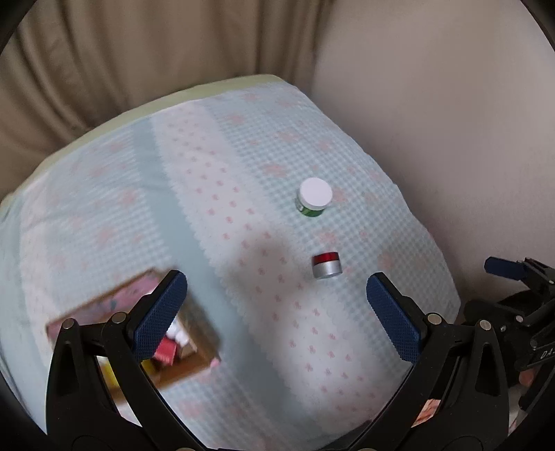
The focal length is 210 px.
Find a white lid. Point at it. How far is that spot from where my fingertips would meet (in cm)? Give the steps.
Where the fingertips would meet: at (276, 274), depth ~ 13.1 cm
White lid: at (315, 191), depth ~ 41.8 cm
Ahead = object depth - fingertip depth = 41.8 - 13.1 = 28.7 cm
Right of the fingertips ~ 7.5 cm
Down from the fingertips ~ -8.7 cm
Total distance = sqrt(ahead**2 + right**2 + down**2) = sqrt(28.7**2 + 7.5**2 + (-8.7)**2) = 30.9 cm
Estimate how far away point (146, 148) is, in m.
0.482
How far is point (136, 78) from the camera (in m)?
0.449
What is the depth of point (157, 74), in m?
0.496
